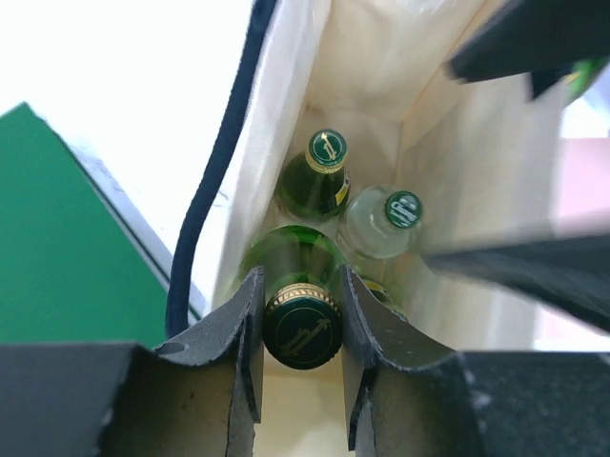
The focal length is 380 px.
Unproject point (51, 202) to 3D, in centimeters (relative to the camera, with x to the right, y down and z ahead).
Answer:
(-25.6, -2.7, 36.6)

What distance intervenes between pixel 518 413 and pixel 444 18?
0.27 m

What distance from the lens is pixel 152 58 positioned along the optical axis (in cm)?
44.1

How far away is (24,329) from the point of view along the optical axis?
0.34 m

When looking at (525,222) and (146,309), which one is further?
(146,309)

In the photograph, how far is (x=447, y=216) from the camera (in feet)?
0.95

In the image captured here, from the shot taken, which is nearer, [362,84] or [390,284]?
[362,84]

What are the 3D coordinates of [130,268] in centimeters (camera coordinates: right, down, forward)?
(-17.7, 3.8, 36.5)

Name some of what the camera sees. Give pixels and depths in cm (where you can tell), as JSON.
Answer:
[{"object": "green glass bottle", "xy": [294, 252]}, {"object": "cap", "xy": [303, 333], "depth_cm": 11.4}]

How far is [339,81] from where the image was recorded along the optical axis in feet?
1.12

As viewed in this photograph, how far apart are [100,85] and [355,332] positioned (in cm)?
47.5

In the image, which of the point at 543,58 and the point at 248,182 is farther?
the point at 248,182

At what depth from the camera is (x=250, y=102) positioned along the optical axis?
0.19 m

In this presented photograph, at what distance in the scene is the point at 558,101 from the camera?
18.6 cm

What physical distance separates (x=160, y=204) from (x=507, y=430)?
43.6 centimetres

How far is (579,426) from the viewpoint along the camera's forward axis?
3.0 centimetres

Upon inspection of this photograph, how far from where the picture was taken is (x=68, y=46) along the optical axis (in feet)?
1.43

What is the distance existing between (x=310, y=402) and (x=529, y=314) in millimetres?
191
